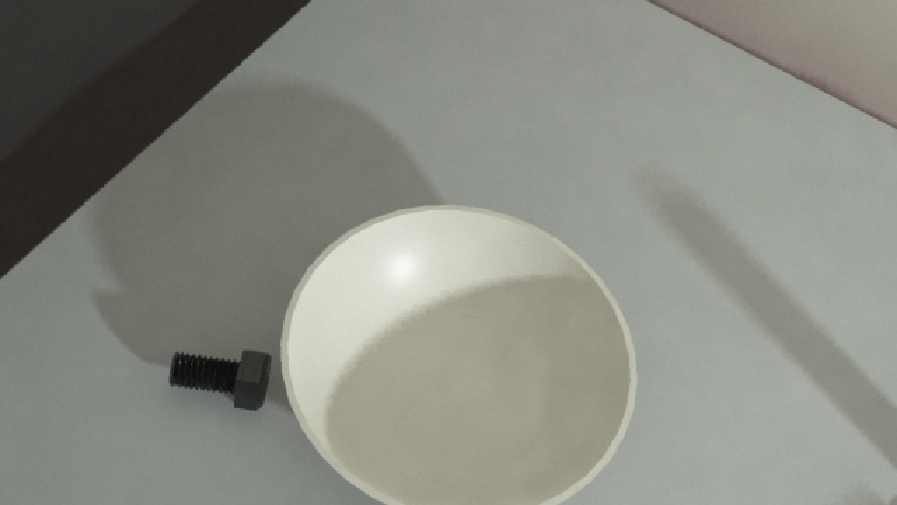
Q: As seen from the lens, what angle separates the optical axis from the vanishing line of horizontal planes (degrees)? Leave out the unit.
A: 55
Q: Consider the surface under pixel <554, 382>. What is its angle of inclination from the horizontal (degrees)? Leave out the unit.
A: 38
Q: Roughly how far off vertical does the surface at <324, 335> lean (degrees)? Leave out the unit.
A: 39
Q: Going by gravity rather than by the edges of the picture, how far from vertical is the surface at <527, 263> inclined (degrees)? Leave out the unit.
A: 30
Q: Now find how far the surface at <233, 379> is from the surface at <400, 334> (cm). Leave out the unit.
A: 8
